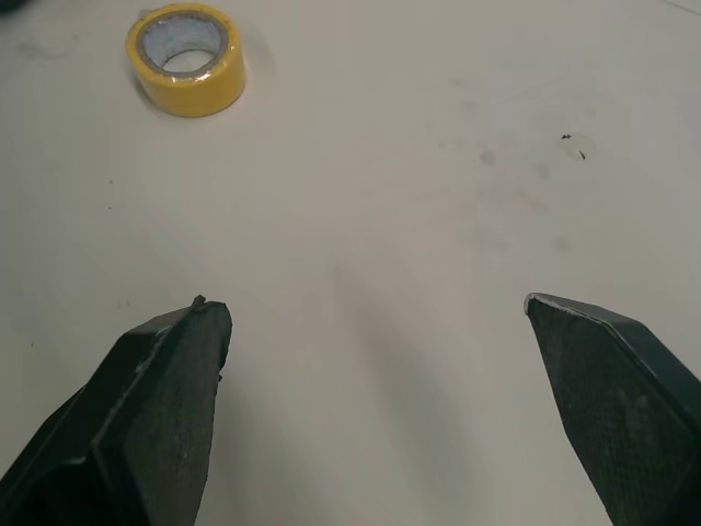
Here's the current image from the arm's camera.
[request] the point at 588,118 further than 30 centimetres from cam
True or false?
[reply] False.
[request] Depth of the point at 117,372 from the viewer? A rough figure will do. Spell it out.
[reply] Six centimetres.
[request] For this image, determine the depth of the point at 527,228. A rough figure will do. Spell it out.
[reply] Sixteen centimetres.
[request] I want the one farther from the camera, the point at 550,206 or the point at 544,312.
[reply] The point at 550,206.
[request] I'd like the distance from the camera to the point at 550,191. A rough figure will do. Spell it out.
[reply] Seventeen centimetres.
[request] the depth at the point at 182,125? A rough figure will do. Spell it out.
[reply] Seventeen centimetres.
